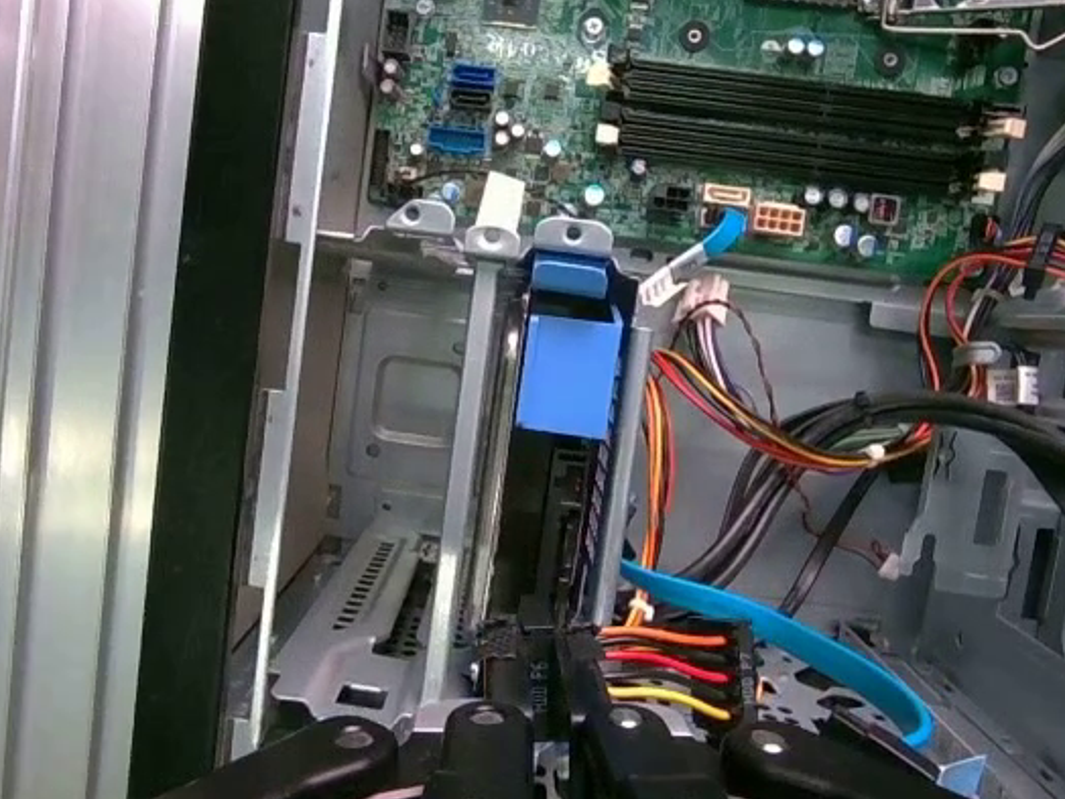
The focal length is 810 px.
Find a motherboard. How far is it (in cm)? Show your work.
Position in the image: (663, 43)
Endpoints: (387, 7), (1021, 77)
Apparent span = √((1021 - 387)² + (77 - 7)²) = 638 px
Physical span ≈ 24.5 cm
Distance from the camera = focal length × physical span / apparent span = 810 × 24.5 / 638 = 31.1 cm
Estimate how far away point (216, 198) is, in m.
0.168
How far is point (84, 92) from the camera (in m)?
0.344
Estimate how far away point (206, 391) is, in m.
0.171
